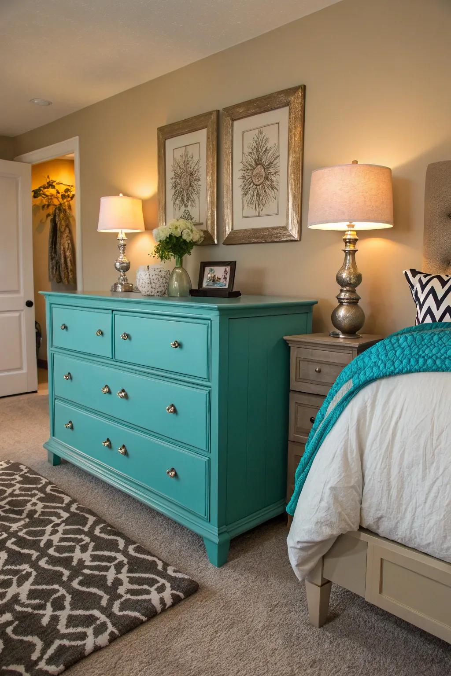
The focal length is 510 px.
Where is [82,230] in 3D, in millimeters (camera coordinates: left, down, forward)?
(1147, -864, 4062)

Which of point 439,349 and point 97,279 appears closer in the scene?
point 439,349

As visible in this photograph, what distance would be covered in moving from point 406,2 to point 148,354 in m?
1.82

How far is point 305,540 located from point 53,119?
408 cm

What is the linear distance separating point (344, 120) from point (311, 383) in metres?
1.23

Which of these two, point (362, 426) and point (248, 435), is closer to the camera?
point (362, 426)

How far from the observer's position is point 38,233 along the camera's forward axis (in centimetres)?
567

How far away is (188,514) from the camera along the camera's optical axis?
205cm

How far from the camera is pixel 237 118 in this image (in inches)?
109

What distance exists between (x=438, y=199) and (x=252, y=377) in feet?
3.36

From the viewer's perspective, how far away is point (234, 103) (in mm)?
2814

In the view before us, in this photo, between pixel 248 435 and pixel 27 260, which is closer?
pixel 248 435

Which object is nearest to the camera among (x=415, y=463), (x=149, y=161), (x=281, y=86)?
(x=415, y=463)

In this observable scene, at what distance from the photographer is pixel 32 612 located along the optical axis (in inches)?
63.2

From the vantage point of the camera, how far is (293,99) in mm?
2504

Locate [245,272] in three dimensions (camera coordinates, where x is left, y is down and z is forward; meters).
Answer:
(-0.11, -0.37, 2.86)

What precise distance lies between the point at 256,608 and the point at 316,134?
2063mm

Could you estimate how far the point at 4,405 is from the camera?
4.16 meters

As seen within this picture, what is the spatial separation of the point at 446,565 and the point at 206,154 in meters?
2.45

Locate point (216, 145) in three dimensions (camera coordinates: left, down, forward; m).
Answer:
(0.05, -1.11, 2.91)

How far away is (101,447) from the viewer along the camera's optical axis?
2578 millimetres

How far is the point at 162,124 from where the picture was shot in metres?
3.29

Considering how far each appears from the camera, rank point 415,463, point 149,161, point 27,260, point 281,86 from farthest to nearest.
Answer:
point 27,260 → point 149,161 → point 281,86 → point 415,463
